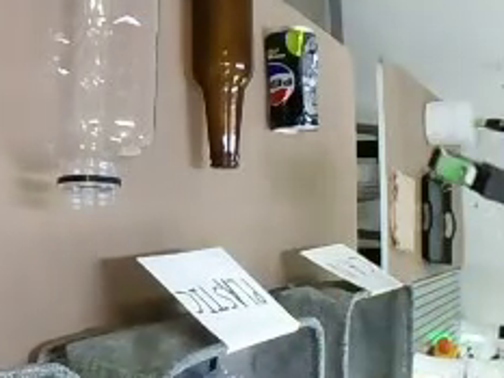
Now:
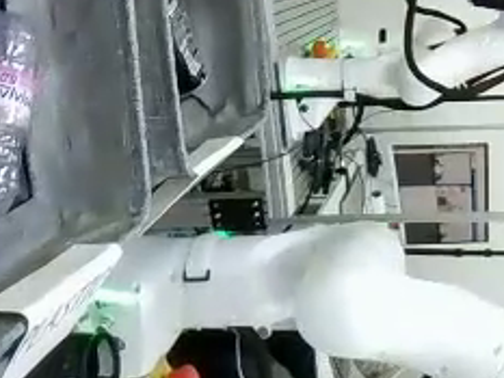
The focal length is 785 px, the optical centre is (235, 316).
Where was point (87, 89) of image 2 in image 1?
out of view
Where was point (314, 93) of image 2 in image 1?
out of view
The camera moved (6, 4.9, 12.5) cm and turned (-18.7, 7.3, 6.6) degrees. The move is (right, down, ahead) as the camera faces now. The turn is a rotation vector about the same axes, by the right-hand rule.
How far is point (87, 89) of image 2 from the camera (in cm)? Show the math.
Match in image 1: out of view, so can't triangulate
Estimated depth ≈ 59.7 cm
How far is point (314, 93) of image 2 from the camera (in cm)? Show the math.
Match in image 1: out of view, so can't triangulate
Estimated depth ≈ 216.8 cm
